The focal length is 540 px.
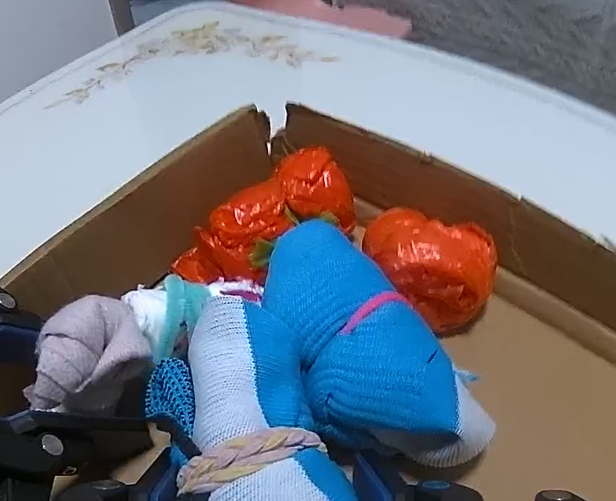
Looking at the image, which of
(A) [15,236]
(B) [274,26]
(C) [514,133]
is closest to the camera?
(A) [15,236]

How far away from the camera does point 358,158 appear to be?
0.242 meters

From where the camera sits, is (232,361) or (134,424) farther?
(134,424)

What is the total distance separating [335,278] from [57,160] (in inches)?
9.44

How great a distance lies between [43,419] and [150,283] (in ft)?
0.328

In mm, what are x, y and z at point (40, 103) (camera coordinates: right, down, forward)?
(-211, -125, 396)

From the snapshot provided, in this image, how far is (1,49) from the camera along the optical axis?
3.598ft

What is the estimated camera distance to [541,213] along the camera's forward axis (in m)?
0.197

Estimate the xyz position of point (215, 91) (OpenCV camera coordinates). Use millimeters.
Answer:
(-63, -113, 373)

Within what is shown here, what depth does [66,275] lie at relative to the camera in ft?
0.650

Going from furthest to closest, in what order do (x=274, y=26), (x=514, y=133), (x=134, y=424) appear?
(x=274, y=26) > (x=514, y=133) > (x=134, y=424)

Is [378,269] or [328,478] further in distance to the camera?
[378,269]

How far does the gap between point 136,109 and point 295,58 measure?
124 mm

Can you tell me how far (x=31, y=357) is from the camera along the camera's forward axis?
0.167m

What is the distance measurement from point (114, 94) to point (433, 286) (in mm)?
300

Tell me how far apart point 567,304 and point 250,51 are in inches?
12.32

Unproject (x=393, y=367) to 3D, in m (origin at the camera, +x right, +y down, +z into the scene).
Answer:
(0.024, 0.032, 0.150)

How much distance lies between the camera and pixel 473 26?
3.192 feet

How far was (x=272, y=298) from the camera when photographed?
0.573ft

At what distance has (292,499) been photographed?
102mm

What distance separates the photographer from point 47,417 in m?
0.141

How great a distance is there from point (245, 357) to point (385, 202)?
4.89 inches

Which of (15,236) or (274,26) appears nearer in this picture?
(15,236)
